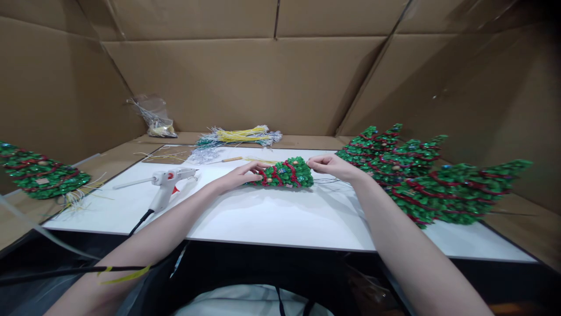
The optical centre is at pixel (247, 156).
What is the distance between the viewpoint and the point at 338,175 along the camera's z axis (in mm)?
284

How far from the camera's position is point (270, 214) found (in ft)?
0.94

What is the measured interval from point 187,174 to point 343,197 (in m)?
0.38

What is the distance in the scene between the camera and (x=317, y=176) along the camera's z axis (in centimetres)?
39.1

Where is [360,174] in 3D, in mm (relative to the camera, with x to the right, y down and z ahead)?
(218, 45, 264)

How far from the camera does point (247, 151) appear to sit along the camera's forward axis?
0.53m

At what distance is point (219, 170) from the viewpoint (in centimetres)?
42.8

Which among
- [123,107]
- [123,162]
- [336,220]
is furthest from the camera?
[123,107]

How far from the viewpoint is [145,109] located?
633 mm

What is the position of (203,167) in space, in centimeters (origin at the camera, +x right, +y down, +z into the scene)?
(-13.9, 4.4, 44.1)

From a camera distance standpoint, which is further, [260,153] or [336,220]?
[260,153]

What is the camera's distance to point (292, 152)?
1.743 feet

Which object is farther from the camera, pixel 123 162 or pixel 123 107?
pixel 123 107

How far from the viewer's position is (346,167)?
0.909ft

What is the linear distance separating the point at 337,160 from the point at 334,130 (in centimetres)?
45.5

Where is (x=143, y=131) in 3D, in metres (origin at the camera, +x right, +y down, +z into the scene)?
(-0.517, -0.166, 0.681)

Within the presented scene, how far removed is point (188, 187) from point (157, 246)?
16.9cm

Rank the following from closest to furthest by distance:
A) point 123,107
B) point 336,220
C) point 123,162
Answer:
point 336,220 < point 123,162 < point 123,107

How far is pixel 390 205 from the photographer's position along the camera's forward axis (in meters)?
0.23

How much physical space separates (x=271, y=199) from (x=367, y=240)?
18.6cm

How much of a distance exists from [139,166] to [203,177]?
235mm

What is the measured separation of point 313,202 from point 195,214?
0.26m
